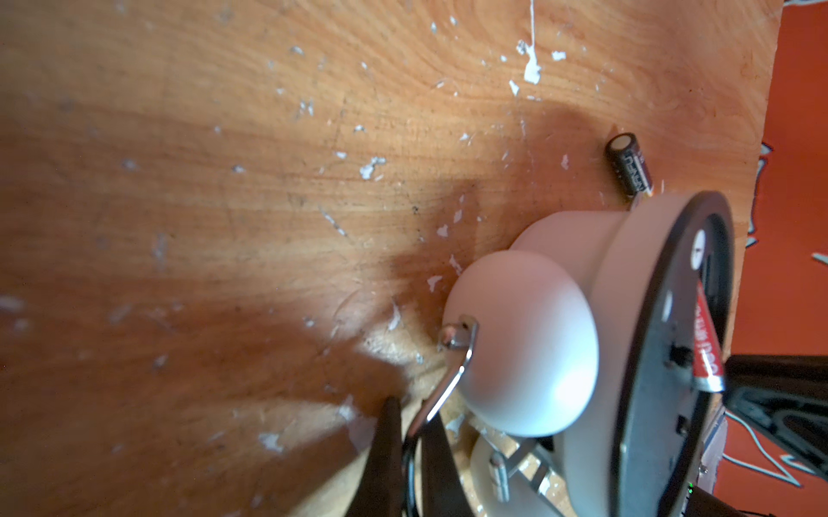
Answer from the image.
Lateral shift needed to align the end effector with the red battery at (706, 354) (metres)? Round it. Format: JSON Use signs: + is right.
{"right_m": 0.11}
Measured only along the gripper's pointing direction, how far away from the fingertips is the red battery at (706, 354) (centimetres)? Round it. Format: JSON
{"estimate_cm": 2}
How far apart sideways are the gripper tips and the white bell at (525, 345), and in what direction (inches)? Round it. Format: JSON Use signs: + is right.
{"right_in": 1}
